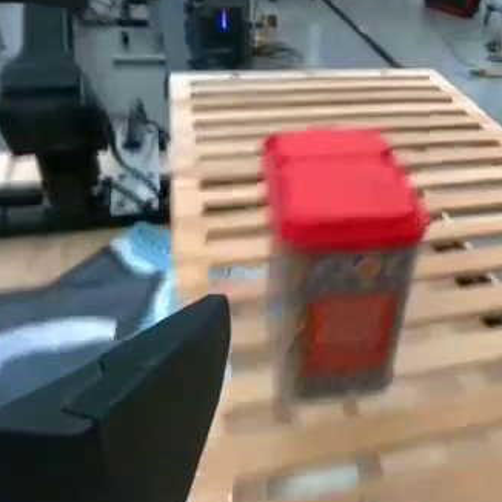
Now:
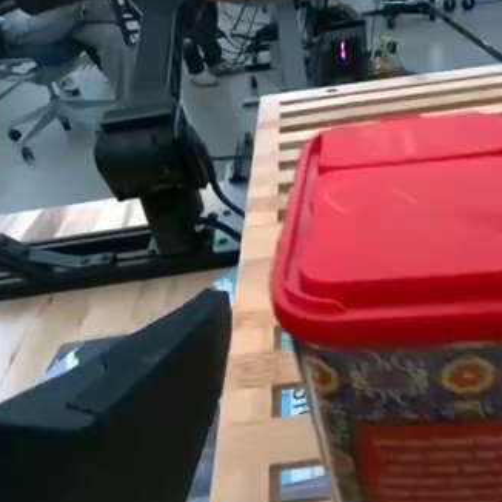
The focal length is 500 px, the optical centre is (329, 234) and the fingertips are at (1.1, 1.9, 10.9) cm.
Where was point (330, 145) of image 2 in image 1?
[283, 145]
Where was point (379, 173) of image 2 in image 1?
[315, 166]
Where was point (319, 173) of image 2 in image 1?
[280, 163]
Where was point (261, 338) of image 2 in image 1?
[198, 275]
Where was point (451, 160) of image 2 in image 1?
[353, 160]
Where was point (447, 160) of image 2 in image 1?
[351, 160]
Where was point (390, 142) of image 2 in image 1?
[318, 146]
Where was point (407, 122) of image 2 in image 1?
[325, 133]
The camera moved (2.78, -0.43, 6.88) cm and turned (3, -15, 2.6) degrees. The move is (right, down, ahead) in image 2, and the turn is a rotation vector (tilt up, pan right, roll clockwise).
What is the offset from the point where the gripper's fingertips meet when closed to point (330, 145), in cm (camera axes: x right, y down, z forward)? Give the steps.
In image 1: (283, 145)
Lens distortion: small
Without the rotation = (283, 145) rotated by (-3, 15, -2.6) degrees = (411, 170)
Parallax in x = 411 - 330 = 81 px
Pixels from centre = 411 - 329 = 82 px
Depth = (focal length × move right - pixels from centre × move ahead) / parallax = (500 × 2.78 - 82 × 6.88) / 81 = (1390 - 564.16) / 81 = 825.84 / 81 = 10.2 cm
Right of the camera = (x - centre x) × depth / focal length = (330 - 329) × 10.2 / 500 = 0.0 cm
Down from the camera = (y - centre y) × depth / focal length = (145 - 234) × 10.2 / 500 = -1.8 cm
Offset = (right, down, depth) - fingertips = (0.0, -1.8, 10.2) - (1.1, 1.9, 10.9) = (-1.1, -3.7, -0.7) cm
Would closing now pinch that exact spot? no
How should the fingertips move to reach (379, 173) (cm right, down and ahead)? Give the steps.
In image 1: (315, 166)
Lens distortion: small
Without the rotation = (315, 166) rotated by (-3, 15, -2.6) degrees = (445, 189)
Parallax in x = 445 - 379 = 66 px
Pixels from centre = 445 - 329 = 116 px
Depth = (focal length × move right - pixels from centre × move ahead) / parallax = (500 × 2.78 - 116 × 6.88) / 66 = (1390 - 798.08) / 66 = 591.92 / 66 = 9.0 cm
Right of the camera = (x - centre x) × depth / focal length = (379 - 329) × 9.0 / 500 = 0.9 cm
Down from the camera = (y - centre y) × depth / focal length = (173 - 234) × 9.0 / 500 = -1.1 cm
Offset = (right, down, depth) - fingertips = (0.9, -1.1, 9.0) - (1.1, 1.9, 10.9) = (-0.2, -3.0, -1.9) cm
Would closing now pinch that exact spot? no
